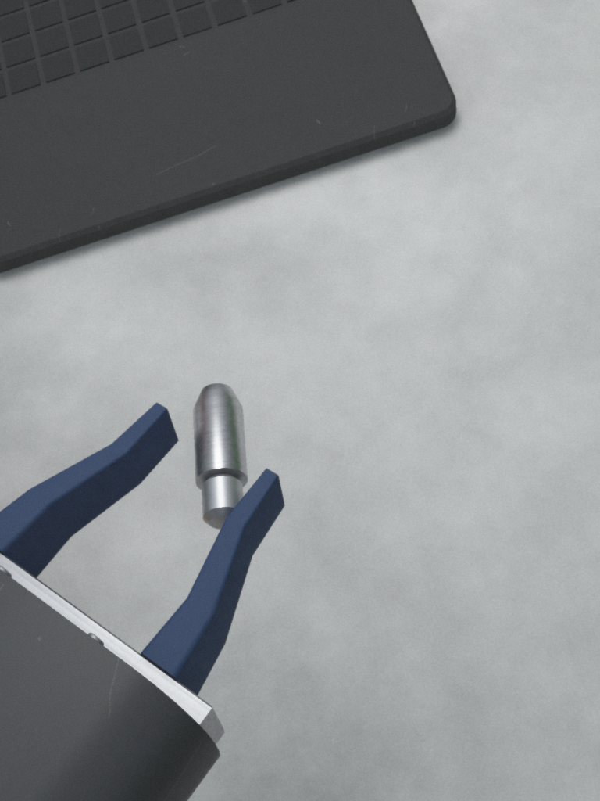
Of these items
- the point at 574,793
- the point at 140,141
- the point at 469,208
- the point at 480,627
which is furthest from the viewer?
the point at 140,141

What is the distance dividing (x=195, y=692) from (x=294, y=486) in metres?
0.16

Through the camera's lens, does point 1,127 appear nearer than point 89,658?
No

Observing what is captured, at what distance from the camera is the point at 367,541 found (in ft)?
1.38

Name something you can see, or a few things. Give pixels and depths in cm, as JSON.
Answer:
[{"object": "plug", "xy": [219, 451], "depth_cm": 30.4}]

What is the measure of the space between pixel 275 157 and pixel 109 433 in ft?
0.51

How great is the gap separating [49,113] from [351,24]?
161 millimetres

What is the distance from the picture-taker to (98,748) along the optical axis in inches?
9.50

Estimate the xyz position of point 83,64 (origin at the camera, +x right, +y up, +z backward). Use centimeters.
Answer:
(-11.3, 17.6, -53.5)

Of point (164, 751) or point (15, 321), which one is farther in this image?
point (15, 321)

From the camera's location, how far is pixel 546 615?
0.40m

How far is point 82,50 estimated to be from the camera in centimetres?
53.9

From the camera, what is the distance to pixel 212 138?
1.650 feet

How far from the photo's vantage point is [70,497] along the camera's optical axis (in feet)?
0.98

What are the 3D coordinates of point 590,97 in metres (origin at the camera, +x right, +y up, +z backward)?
(0.140, 0.146, -0.493)

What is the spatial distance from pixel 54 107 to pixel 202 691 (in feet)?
1.00

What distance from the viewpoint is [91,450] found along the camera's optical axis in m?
0.46

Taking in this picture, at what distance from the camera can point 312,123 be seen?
0.50 m
